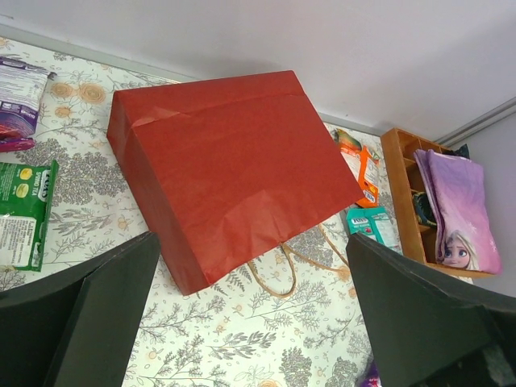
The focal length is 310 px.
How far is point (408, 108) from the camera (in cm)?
77.7
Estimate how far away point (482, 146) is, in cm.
84.9
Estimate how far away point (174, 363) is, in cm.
40.6
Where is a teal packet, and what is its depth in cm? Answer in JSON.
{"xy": [372, 222], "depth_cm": 65.4}
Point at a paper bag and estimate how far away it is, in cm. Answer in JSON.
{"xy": [234, 167], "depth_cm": 41.1}
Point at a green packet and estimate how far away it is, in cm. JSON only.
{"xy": [26, 185], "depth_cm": 38.0}
